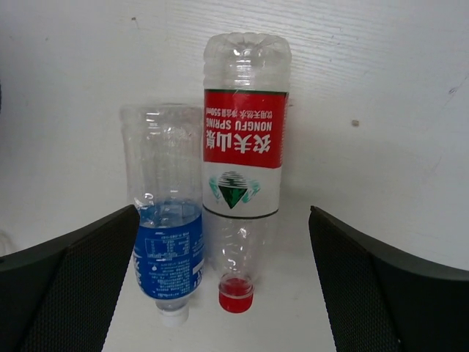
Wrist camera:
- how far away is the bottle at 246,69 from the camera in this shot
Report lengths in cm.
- 18.6 cm.
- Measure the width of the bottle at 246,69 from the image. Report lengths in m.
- 0.058 m.
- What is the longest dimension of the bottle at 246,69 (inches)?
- 9.0 in.
